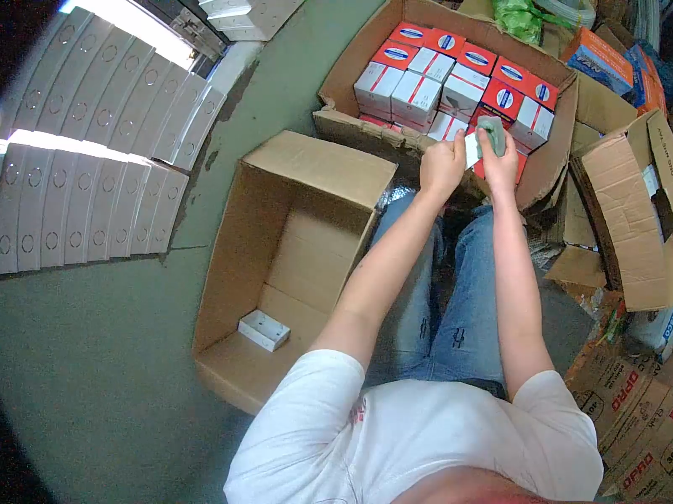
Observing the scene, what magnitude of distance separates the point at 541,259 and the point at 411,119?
0.779 meters

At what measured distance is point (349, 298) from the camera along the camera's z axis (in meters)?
0.324

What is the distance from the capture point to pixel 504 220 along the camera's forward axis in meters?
0.326

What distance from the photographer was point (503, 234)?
0.328 m

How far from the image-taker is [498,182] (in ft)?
1.104

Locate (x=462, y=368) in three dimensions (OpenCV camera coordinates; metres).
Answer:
(0.222, 0.213, 0.393)

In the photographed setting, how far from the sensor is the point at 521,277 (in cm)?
30.0

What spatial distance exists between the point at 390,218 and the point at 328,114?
31.3 cm

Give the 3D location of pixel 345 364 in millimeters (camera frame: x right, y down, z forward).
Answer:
(7, 118, 253)

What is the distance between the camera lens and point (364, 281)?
1.067 ft

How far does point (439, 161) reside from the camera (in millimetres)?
365

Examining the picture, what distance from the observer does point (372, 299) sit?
32.2 centimetres

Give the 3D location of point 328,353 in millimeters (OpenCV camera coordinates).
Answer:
(-10, 107, 258)

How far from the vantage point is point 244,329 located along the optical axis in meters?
0.714
